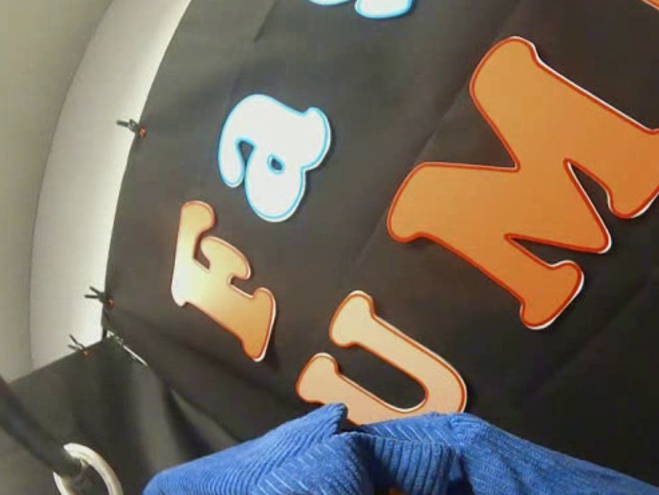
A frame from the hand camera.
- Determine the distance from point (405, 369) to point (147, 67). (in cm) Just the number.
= 99.1
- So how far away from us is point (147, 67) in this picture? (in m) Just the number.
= 0.930
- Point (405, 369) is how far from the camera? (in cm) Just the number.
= 67.1
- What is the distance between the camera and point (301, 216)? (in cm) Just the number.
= 71.7
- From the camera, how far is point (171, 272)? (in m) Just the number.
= 0.894
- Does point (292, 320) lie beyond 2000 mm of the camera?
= no
